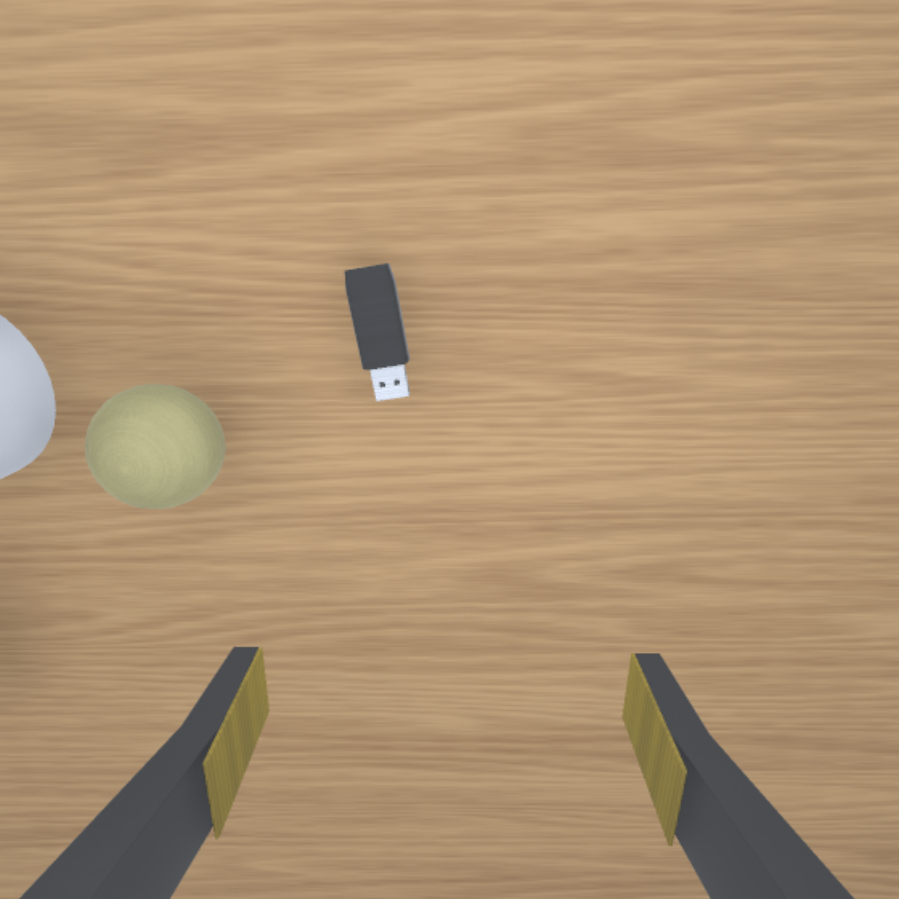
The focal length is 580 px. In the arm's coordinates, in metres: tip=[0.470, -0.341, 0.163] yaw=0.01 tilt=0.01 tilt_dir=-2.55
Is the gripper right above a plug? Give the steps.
Plug: pixel (379, 328)
Going straight down, the gripper lands at: (450, 535)
Gap right in the image ~ -0.025 m
Gap up in the image ~ 0.083 m
Image right, in the arm's axes = (cos(yaw), sin(yaw)) = (cos(0.01), sin(0.01)) = (1.000, 0.010)
Image up, in the arm's axes = (-sin(yaw), cos(yaw)) = (-0.010, 1.000)
Move = gap right * image right + gap up * image up = -0.025 * (1.000, 0.010) + 0.083 * (-0.010, 1.000) = (-0.026, 0.083) m
Goal = tip + move = (0.470, -0.341) + (-0.026, 0.083) = (0.444, -0.258) m
Distance to move = sqrt((-0.026)**2 + 0.083**2) = 0.087 m
Lined up (within 0.02 m)? 0.087 >= 0.02, so no
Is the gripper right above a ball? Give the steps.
Ball: pixel (154, 447)
Going straight down, the gripper lands at: (450, 535)
Gap right in the image ~ -0.093 m
Gap up in the image ~ 0.050 m
Image right, in the arm's axes = (cos(yaw), sin(yaw)) = (cos(0.01), sin(0.01)) = (1.000, 0.010)
Image up, in the arm's axes = (-sin(yaw), cos(yaw)) = (-0.010, 1.000)
Move = gap right * image right + gap up * image up = -0.093 * (1.000, 0.010) + 0.050 * (-0.010, 1.000) = (-0.093, 0.049) m
Goal = tip + move = (0.470, -0.341) + (-0.093, 0.049) = (0.377, -0.292) m
Distance to move = sqrt((-0.093)**2 + 0.049**2) = 0.105 m
Lined up (within 0.02 m)? 0.105 >= 0.02, so no
